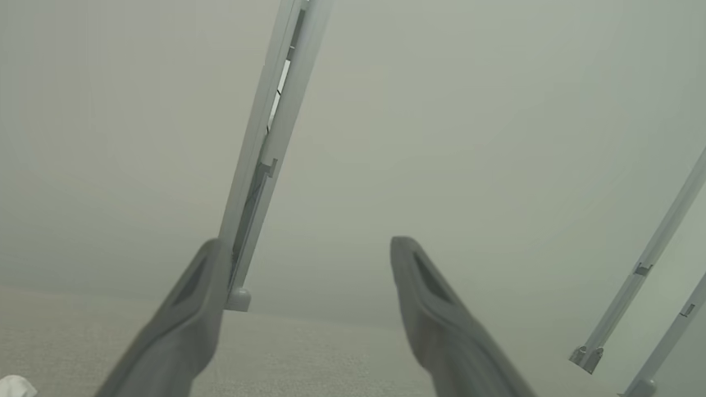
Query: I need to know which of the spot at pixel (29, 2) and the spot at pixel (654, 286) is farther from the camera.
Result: the spot at pixel (654, 286)
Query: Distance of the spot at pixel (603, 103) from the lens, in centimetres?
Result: around 87.4 cm
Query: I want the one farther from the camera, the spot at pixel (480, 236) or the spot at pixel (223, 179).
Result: the spot at pixel (480, 236)
